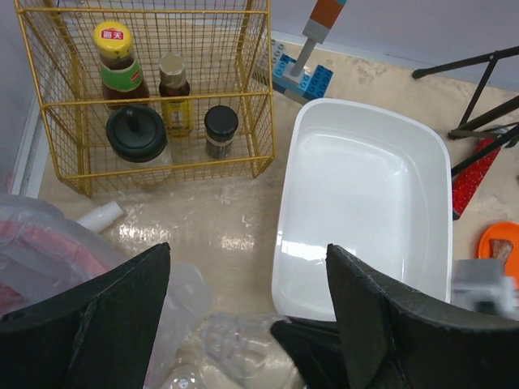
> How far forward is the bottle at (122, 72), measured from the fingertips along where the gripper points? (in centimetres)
Approximately 22.5cm.
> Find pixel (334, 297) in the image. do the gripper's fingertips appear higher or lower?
Higher.
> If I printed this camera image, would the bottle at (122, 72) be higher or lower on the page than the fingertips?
Higher.
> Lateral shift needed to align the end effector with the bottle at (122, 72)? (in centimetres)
Left 13.4cm.
